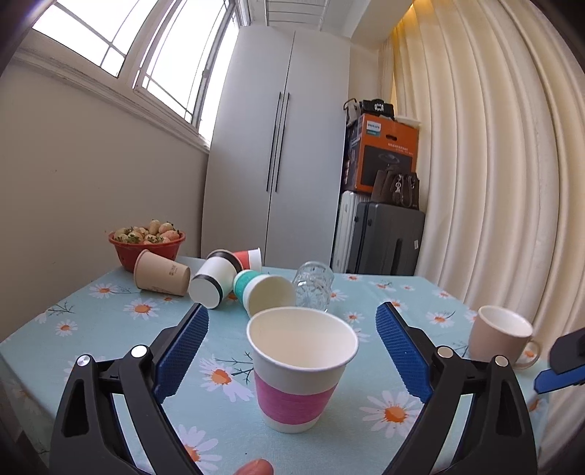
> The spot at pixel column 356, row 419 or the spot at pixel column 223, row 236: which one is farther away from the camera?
the spot at pixel column 223, row 236
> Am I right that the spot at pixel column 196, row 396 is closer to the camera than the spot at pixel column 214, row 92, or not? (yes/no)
yes
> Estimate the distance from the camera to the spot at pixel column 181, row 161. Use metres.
1.15 meters
